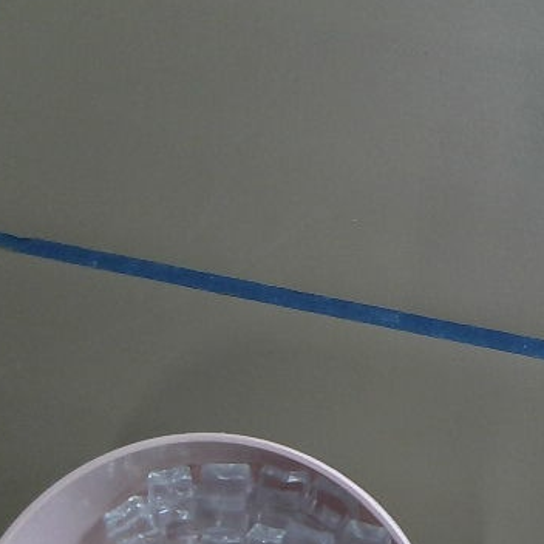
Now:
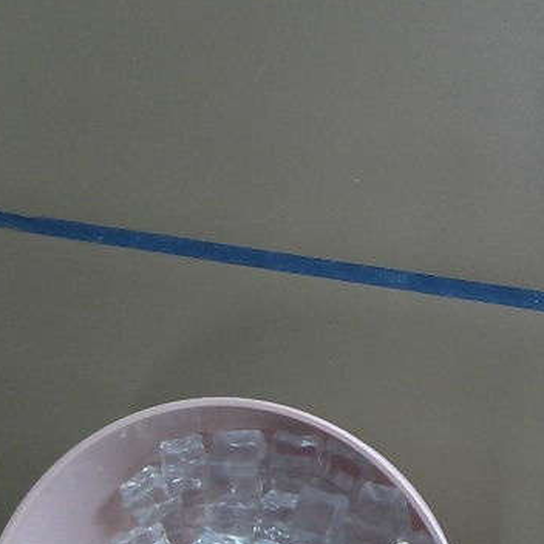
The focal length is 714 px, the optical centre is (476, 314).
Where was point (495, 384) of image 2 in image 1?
[481, 426]
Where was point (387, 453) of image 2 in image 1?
[371, 490]
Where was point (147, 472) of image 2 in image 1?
[133, 501]
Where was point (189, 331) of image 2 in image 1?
[179, 360]
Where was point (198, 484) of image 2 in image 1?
[184, 516]
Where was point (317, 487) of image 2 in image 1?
[303, 523]
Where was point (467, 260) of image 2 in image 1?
[459, 303]
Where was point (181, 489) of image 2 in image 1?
[166, 520]
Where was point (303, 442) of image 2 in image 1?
[291, 478]
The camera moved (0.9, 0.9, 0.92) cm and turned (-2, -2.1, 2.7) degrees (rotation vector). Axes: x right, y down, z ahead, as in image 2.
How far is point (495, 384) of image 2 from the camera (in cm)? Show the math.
In image 1: (481, 426)
Lens distortion: small
Corrected for the turn = (481, 426) rotated by (2, 2.1, -2.7) degrees = (512, 400)
Shift in x = 512 - 495 = 17 px
Pixels from centre = 512 - 476 = 36 px
Depth = (focal length * move right - pixels from centre * move ahead) / shift = (714 * 0.9 - 36 * 0.92) / 17 = (642.6 - 33.12) / 17 = 609.48 / 17 = 35.9 cm
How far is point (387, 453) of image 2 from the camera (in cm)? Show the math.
In image 1: (371, 490)
Lens distortion: small
Corrected for the turn = (371, 490) rotated by (2, 2.1, -2.7) degrees = (406, 467)
Shift in x = 406 - 387 = 19 px
Pixels from centre = 406 - 476 = -70 px
Depth = (focal length * move right - pixels from centre * move ahead) / shift = (714 * 0.9 - (-70) * 0.92) / 19 = (642.6 - (-64.4)) / 19 = 707 / 19 = 37.2 cm
